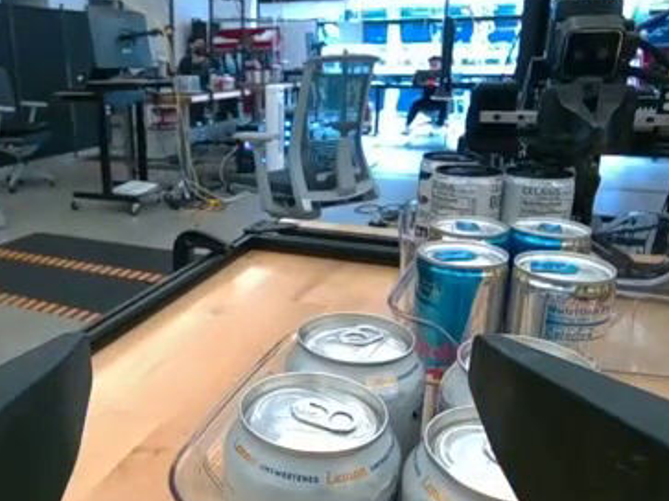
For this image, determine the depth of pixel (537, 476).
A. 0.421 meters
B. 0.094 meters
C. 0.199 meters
B
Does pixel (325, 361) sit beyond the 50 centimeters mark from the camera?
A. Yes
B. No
B
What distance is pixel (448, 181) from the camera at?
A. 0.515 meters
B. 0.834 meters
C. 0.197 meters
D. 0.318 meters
A
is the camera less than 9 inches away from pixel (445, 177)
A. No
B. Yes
A
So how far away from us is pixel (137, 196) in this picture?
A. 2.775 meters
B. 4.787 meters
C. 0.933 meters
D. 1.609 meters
B
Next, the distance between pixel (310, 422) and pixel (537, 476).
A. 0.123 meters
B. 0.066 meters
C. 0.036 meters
A
